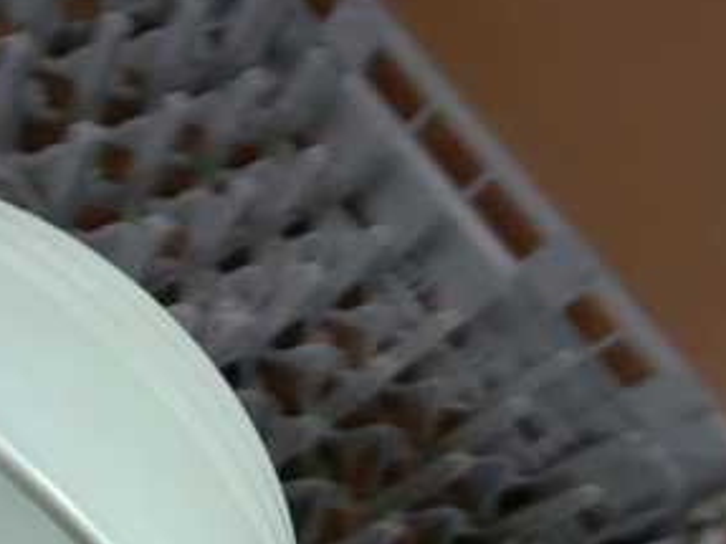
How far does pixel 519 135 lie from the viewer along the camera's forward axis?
23.85 inches

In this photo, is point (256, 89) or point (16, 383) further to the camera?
point (256, 89)

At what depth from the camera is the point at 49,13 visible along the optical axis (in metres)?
0.448

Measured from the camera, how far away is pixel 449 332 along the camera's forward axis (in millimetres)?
494

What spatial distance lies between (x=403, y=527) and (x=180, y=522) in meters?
0.358

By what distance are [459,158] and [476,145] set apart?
0.014m

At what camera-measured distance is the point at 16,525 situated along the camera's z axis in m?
0.119

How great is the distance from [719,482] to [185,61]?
15.05 inches

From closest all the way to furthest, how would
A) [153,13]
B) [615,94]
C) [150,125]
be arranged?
[150,125] → [153,13] → [615,94]

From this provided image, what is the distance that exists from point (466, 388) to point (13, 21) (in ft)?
1.069

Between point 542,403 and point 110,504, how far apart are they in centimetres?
44.7

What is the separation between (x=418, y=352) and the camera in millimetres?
472

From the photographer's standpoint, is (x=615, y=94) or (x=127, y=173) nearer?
(x=127, y=173)

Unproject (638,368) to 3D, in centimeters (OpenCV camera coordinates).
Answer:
(15.4, 5.5, 47.5)

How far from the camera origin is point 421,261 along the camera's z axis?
0.509 metres

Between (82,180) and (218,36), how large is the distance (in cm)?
14.3

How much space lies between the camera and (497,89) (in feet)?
1.986

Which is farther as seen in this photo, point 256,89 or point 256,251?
point 256,89

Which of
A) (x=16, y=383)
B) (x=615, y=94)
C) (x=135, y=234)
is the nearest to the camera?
(x=16, y=383)

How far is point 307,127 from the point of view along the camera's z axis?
0.526 m

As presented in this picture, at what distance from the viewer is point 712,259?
558 millimetres

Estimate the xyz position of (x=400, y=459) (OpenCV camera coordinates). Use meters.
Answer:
(0.019, 0.099, 0.431)

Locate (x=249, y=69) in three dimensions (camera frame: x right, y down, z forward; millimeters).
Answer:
(-74, -129, 526)
